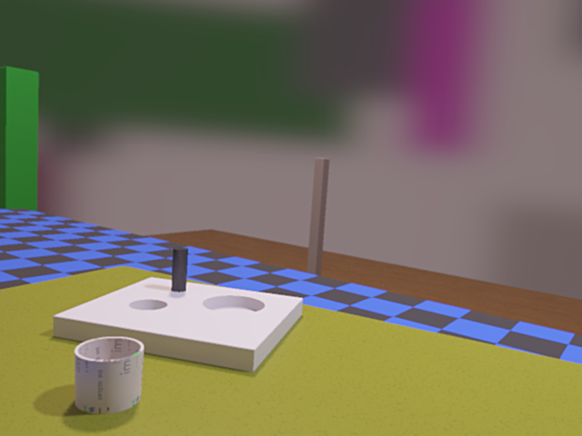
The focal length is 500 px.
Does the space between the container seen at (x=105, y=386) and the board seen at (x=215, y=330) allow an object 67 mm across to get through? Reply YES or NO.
NO.
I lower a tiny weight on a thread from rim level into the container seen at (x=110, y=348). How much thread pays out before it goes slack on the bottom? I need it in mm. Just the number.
22
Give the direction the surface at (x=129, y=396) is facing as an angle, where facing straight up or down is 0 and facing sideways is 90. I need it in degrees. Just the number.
88
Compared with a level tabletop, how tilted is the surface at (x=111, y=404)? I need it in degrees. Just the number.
88
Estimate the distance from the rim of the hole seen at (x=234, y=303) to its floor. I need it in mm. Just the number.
10
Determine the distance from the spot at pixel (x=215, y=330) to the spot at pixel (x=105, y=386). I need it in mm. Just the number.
103
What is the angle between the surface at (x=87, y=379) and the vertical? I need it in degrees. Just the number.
1
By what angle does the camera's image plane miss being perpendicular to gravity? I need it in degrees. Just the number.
84
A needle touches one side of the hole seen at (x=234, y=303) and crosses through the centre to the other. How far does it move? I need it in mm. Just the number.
52
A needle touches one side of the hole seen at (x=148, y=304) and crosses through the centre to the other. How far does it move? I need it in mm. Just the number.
30
